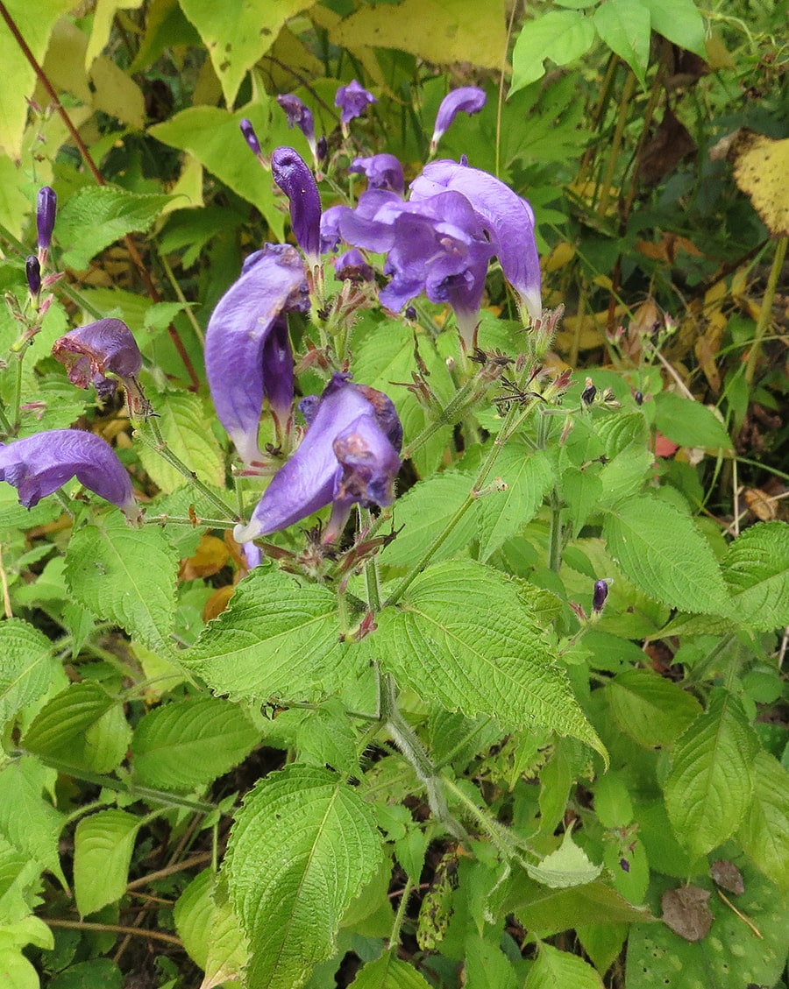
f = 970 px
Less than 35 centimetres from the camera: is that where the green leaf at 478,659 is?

yes

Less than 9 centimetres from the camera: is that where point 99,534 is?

no

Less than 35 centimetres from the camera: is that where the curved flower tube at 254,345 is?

yes

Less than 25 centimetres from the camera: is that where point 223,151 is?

no

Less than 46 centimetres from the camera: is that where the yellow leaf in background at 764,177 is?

yes

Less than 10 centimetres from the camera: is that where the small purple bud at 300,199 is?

no

